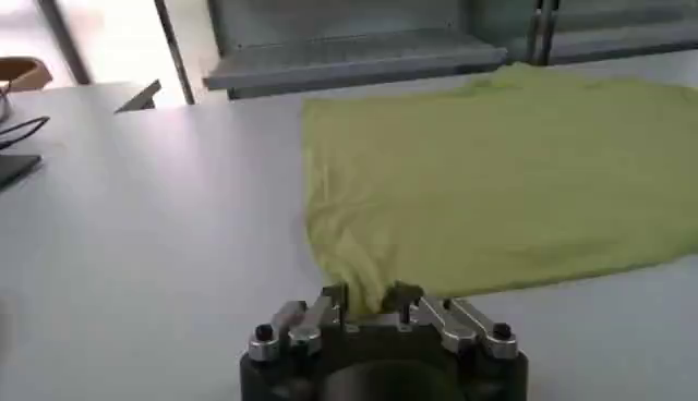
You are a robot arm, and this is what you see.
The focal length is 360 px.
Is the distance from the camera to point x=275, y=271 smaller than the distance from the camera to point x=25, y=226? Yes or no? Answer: Yes.
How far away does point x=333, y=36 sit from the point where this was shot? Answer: It's about 1.336 meters away.
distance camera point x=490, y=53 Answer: It's roughly 1.067 meters from the lens.
